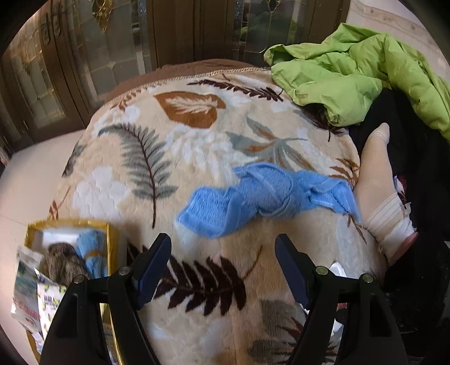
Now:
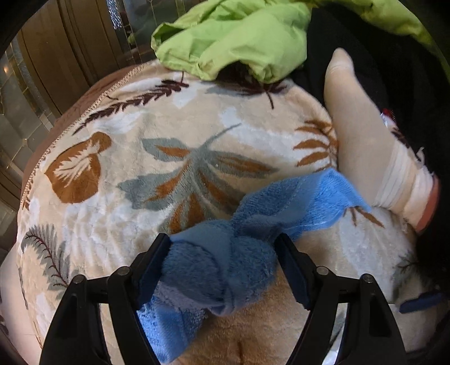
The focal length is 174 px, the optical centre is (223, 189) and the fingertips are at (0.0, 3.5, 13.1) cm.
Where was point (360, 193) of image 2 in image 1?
[358, 208]
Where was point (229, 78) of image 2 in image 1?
[310, 110]
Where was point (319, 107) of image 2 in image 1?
[356, 153]
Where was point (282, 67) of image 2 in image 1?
[345, 119]
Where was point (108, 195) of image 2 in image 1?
[217, 133]
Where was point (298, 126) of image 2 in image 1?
[338, 157]
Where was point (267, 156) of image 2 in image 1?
[314, 163]
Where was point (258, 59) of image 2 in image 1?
[333, 108]
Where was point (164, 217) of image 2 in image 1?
[251, 160]
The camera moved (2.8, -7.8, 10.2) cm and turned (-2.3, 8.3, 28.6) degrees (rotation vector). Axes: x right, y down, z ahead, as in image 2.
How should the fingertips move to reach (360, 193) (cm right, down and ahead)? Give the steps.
Match in image 1: (358, 208)
Lens distortion: too large to triangulate
Estimated depth ~ 13.8 cm
Right of the camera ~ 14.2 cm
Down from the camera ~ 0.3 cm
Offset = (right, down, depth) - fingertips = (14.2, 0.3, 13.8) - (0.0, 3.5, 13.1) = (14.2, -3.2, 0.7) cm
Between the fingers? no
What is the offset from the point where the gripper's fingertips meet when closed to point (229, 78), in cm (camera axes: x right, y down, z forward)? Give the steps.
Match in image 1: (310, 110)
Lens distortion: too large to triangulate
Estimated depth ~ 24.0 cm
Right of the camera ~ 1.0 cm
Down from the camera ~ -18.2 cm
Offset = (right, down, depth) - fingertips = (1.0, -18.2, 24.0) - (0.0, 3.5, 13.1) = (1.0, -21.7, 10.9) cm
Between the fingers? no
